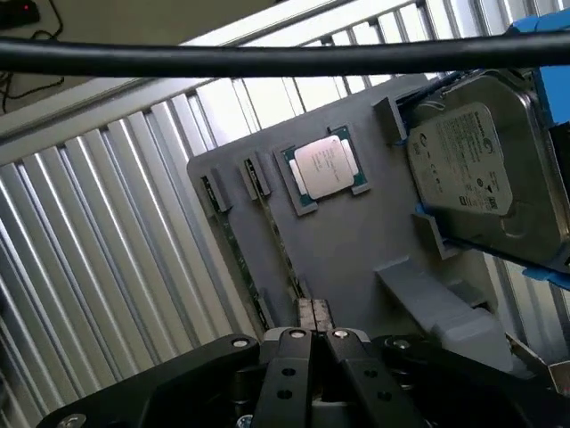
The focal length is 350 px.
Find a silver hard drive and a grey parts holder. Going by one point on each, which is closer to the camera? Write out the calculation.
Silver hard drive: at (485, 170), depth ≈ 18.3 cm
Grey parts holder: at (356, 242), depth ≈ 29.5 cm
Compare the depths: 18.3 < 29.5
Closer to the camera: silver hard drive
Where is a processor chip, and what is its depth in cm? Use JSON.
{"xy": [322, 168], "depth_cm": 27.4}
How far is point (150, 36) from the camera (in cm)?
108.5
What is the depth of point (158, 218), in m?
0.30
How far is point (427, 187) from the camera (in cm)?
26.3
